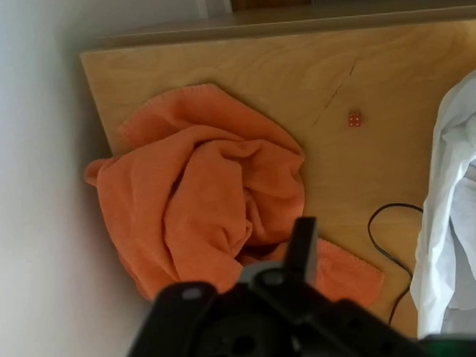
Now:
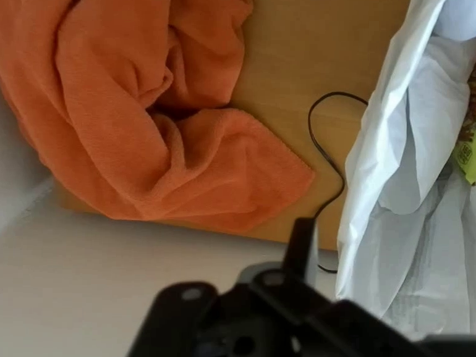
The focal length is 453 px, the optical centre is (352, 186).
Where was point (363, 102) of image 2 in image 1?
[414, 210]
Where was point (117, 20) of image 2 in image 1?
[205, 199]
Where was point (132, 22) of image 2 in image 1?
[217, 197]
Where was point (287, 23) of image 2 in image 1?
[334, 159]
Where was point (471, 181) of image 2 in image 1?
out of view
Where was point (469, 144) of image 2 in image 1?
out of view
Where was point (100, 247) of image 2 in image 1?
out of view
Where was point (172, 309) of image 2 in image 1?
on the gripper
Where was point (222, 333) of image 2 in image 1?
on the gripper
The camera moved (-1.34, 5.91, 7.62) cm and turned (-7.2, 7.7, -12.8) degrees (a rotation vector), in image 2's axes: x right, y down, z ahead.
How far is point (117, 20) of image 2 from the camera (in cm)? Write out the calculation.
In image 1: (205, 199)
Lens distortion: small
Corrected for the turn = (205, 199) rotated by (7.2, -7.7, 12.8) degrees = (140, 99)
Shift in y = 99 - 20 = 79 px
Pixels from centre = 99 - 186 = -87 px
Depth = (focal length * move down - pixels from centre * move ahead) / shift = (453 * 5.91 - (-87) * 7.62) / 79 = (2677.23 - (-662.94)) / 79 = 3340.17 / 79 = 42.3 cm
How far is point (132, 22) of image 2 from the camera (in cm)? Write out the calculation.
In image 1: (217, 197)
Lens distortion: small
Corrected for the turn = (217, 197) rotated by (7.2, -7.7, 12.8) degrees = (154, 100)
Shift in y = 100 - 22 = 78 px
Pixels from centre = 100 - 186 = -86 px
Depth = (focal length * move down - pixels from centre * move ahead) / shift = (453 * 5.91 - (-86) * 7.62) / 78 = (2677.23 - (-655.32)) / 78 = 3332.55 / 78 = 42.7 cm
